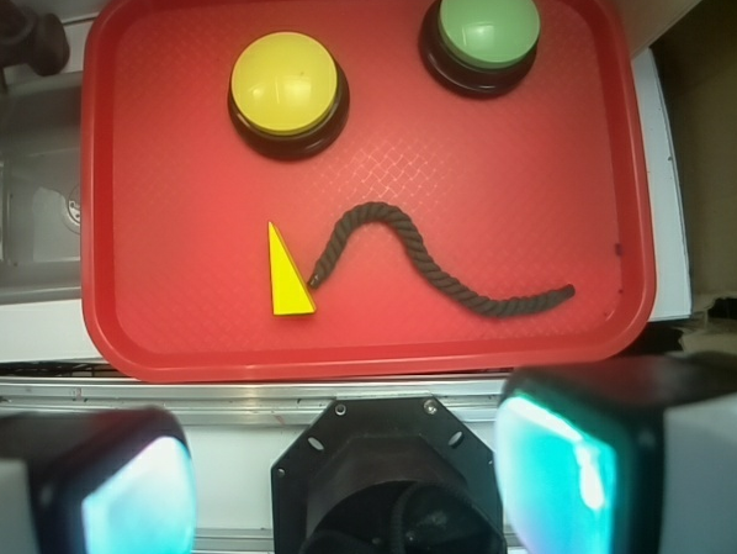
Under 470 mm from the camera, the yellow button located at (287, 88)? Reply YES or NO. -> YES
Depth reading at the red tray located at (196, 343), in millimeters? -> 291 mm
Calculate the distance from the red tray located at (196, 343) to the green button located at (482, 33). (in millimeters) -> 299 mm
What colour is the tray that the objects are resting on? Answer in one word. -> Red
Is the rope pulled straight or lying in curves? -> The rope is lying in wavy curves.
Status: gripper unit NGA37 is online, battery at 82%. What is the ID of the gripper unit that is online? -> It is NGA37.
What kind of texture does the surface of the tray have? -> The tray has a fine criss-cross texture.
